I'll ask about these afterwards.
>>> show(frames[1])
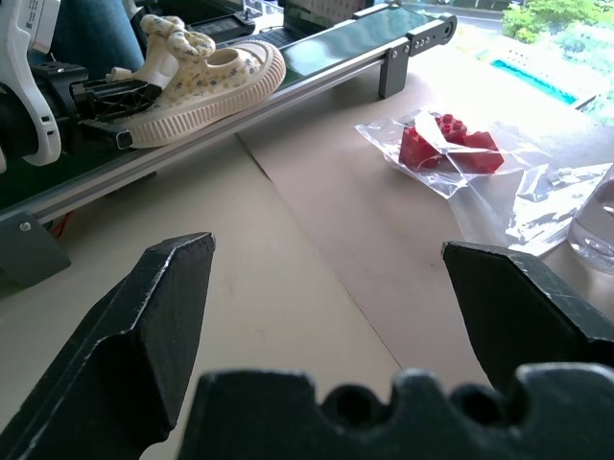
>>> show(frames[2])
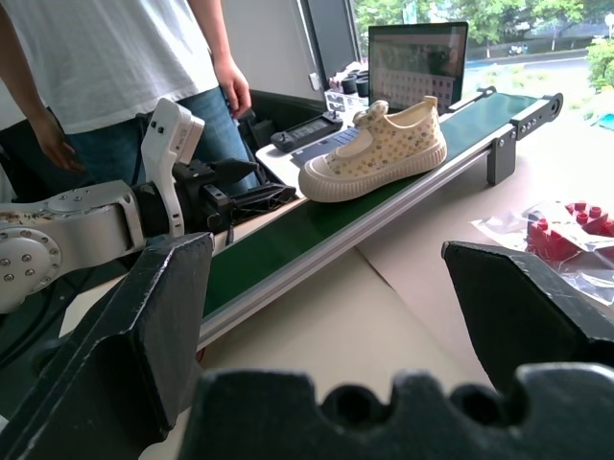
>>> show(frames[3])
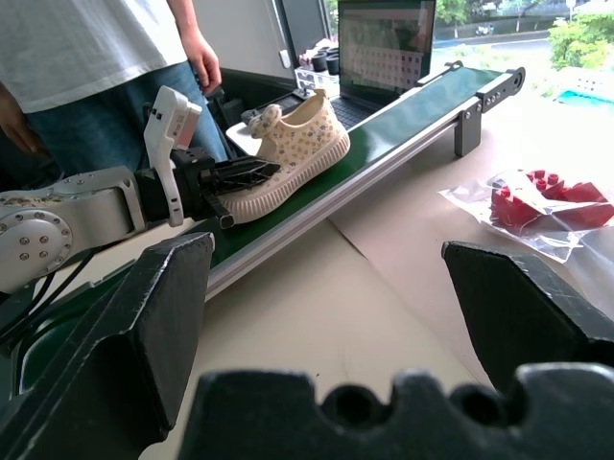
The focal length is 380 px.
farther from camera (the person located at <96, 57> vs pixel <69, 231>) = person located at <96, 57>
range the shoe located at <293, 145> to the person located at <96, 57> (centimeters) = 54.6
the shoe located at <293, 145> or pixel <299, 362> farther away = shoe located at <293, 145>
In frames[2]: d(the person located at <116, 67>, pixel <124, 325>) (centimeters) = 85.5
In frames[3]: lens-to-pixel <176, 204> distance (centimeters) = 32.6
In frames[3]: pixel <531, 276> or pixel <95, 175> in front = pixel <531, 276>
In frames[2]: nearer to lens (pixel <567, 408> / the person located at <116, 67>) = pixel <567, 408>
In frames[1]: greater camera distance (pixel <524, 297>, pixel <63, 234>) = pixel <63, 234>
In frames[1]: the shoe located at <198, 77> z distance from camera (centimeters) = 33.6
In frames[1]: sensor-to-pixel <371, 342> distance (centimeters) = 25.1
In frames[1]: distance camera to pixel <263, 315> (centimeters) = 27.2
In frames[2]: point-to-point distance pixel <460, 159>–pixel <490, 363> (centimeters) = 35.9
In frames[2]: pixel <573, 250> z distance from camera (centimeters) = 29.3
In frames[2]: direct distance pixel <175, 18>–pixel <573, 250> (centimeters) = 84.4
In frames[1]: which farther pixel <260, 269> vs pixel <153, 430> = pixel <260, 269>
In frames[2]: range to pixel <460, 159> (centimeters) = 40.1
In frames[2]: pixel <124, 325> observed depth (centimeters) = 5.8
